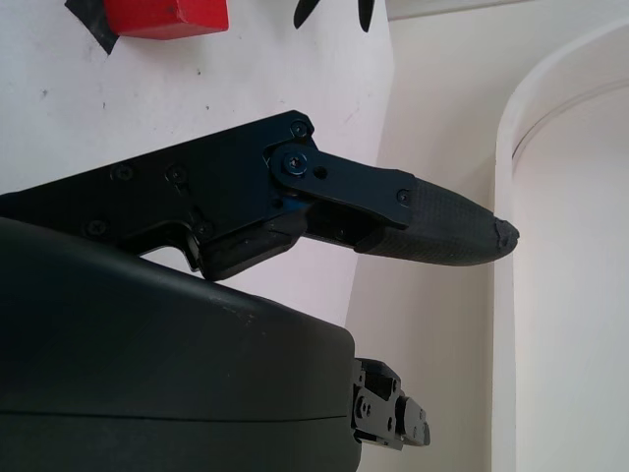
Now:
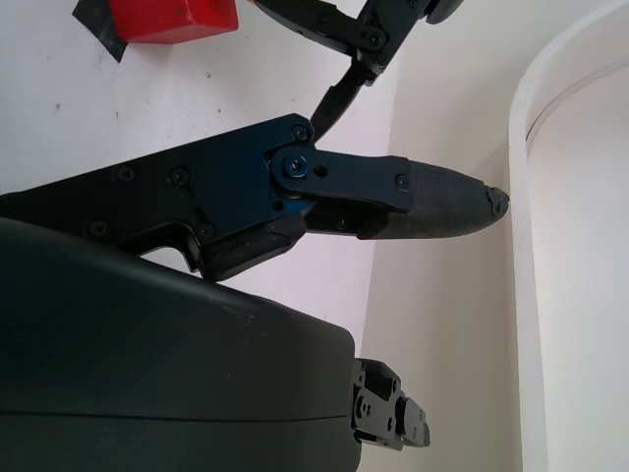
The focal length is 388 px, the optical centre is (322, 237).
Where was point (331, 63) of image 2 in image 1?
[325, 66]
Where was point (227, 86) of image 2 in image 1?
[217, 84]
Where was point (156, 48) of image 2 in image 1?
[148, 43]
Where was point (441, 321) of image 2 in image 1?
[420, 328]
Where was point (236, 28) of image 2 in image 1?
[226, 28]
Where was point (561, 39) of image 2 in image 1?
[551, 61]
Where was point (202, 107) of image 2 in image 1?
[191, 103]
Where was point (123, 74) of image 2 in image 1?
[113, 66]
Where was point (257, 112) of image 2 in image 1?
[246, 112]
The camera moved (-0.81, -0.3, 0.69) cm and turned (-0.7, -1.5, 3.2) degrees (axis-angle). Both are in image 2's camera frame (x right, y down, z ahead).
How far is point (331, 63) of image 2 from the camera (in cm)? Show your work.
Match in image 1: (325, 66)
Lens distortion: small
Without the rotation = (325, 66) rotated by (0.7, 1.5, -3.2) degrees = (325, 60)
Shift in x = 325 - 331 = -6 px, too small to triangulate
Estimated depth ≈ 52.1 cm
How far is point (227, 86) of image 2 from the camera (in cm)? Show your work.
Match in image 1: (217, 84)
Lens distortion: small
Without the rotation = (217, 84) rotated by (0.7, 1.5, -3.2) degrees = (219, 85)
Shift in x = 219 - 227 = -8 px, too small to triangulate
Estimated depth ≈ 30.0 cm
